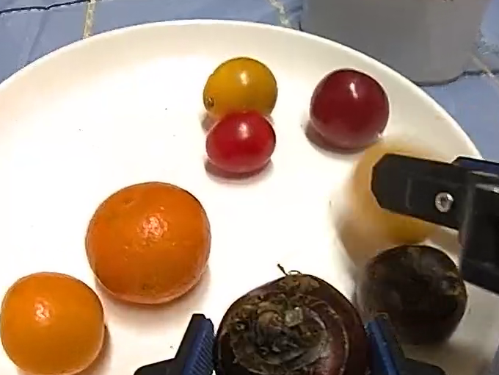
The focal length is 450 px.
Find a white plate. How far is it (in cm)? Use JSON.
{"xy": [104, 115], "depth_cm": 22.7}
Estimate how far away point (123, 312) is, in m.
0.160
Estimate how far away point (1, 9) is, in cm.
31.9
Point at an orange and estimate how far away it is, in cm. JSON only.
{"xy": [149, 237], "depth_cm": 14.2}
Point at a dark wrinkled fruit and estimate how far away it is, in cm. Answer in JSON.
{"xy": [292, 343], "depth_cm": 10.7}
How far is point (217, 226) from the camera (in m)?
0.193
